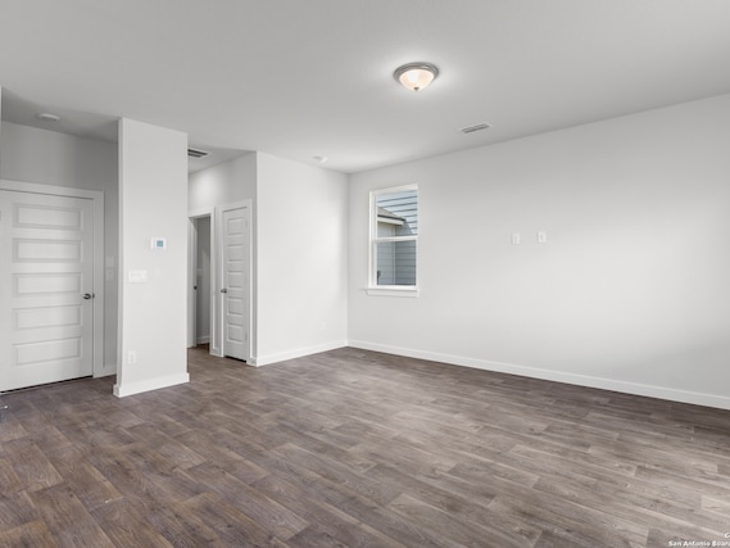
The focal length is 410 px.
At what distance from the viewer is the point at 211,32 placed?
104 inches

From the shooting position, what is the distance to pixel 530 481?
240cm

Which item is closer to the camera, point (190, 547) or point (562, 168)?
point (190, 547)

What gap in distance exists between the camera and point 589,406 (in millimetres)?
3715

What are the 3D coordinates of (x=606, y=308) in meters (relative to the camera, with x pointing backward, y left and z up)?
(-4.20, -2.46, -0.35)

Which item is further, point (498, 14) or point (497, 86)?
point (497, 86)

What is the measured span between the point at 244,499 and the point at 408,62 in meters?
3.03

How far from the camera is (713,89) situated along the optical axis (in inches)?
137

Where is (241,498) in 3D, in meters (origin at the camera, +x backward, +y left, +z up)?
(-2.25, 0.67, -1.22)

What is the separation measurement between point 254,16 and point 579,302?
395 centimetres

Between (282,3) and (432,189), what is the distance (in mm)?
3529

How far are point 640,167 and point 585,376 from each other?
217 cm

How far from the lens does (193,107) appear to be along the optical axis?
3.87 metres

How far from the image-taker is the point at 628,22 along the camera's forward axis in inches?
99.6

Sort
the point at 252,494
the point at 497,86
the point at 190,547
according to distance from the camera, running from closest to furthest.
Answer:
the point at 190,547 < the point at 252,494 < the point at 497,86

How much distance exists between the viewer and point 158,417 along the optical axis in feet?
11.4

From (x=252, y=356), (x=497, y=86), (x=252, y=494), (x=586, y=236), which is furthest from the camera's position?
(x=252, y=356)

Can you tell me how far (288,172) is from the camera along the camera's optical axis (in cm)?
571

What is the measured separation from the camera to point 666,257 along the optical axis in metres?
3.86

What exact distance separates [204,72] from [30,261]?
2.93m

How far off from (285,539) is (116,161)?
4.83m

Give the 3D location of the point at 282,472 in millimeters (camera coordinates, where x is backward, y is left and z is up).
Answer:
(-2529, 499, -1212)
